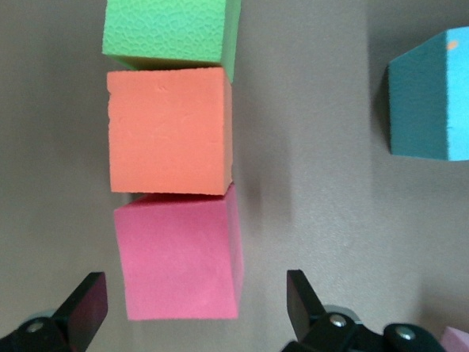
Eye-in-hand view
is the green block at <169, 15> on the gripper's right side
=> no
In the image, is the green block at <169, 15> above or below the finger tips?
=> above
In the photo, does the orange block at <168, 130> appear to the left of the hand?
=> yes
